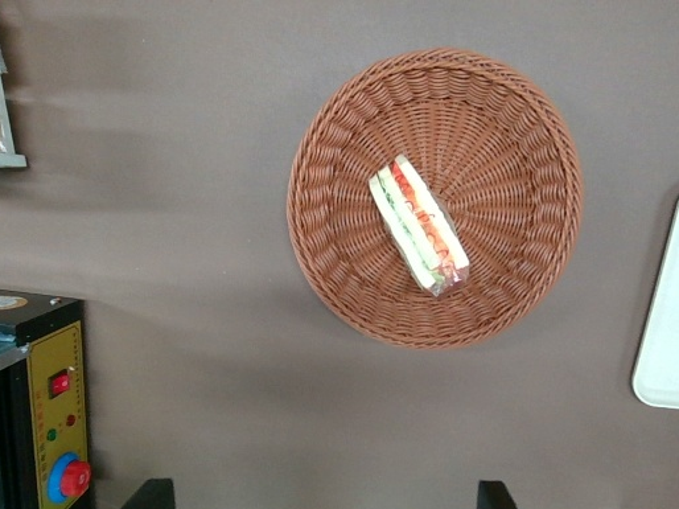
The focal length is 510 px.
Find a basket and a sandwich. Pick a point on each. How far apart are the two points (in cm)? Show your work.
Basket: at (523, 146), depth ≈ 52.8 cm
Sandwich: at (419, 229), depth ≈ 48.2 cm
Gap in the image plane ≈ 14.7 cm
Depth gap = 52.8 − 48.2 = 4.6 cm
Distance = √(gap in the image plane² + depth gap²) = √(14.7² + 4.6²) = 15.4 cm
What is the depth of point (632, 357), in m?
0.604
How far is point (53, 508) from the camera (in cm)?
58.8
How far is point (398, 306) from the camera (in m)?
0.580
